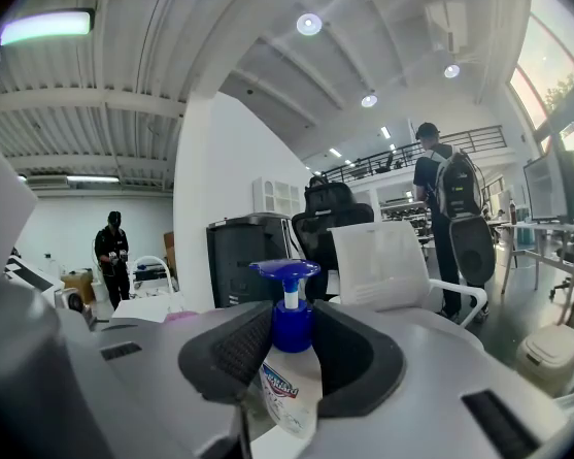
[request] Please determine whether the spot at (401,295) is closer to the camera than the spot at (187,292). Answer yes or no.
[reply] Yes.
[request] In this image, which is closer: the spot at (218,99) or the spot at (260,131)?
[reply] The spot at (218,99).
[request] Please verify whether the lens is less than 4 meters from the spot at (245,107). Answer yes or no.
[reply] Yes.
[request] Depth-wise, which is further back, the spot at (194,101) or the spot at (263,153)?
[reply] The spot at (263,153).
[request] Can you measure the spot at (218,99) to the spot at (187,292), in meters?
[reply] Approx. 3.07 meters.
